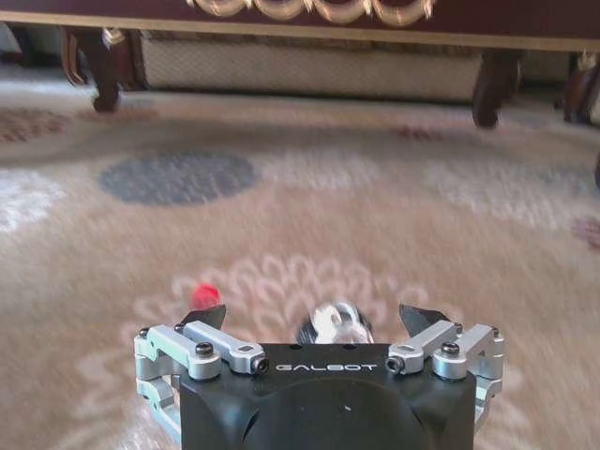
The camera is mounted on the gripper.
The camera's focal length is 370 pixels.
If I'm looking through this camera, how far away is the surface at (173, 284)?
[A] 1.6 ft [B] 0.8 ft
A
If I'm looking through this camera, how far away is the surface at (126, 88)?
[A] 5.9 ft [B] 9.0 ft
A
If I'm looking through this camera, how far away is the surface at (150, 202)?
[A] 2.4 ft [B] 1.6 ft [C] 1.0 ft
A
If I'm looking through this camera, how far away is the surface at (469, 138)?
[A] 4.3 ft [B] 1.1 ft [C] 2.2 ft
A
If I'm looking through this camera, how far away is the surface at (564, 275)?
[A] 7.9 ft [B] 1.8 ft [C] 0.9 ft [D] 3.8 ft
B
If I'm looking through this camera, how far away is the surface at (270, 102)?
[A] 10.0 ft [B] 1.9 ft [C] 3.3 ft [D] 5.8 ft
D
Camera-to-surface at (48, 52) range?
[A] 11.5 ft [B] 8.1 ft [C] 5.8 ft
B
distance from the surface at (48, 52) to the surface at (126, 88)?
[A] 1.8 ft [B] 3.9 ft
B
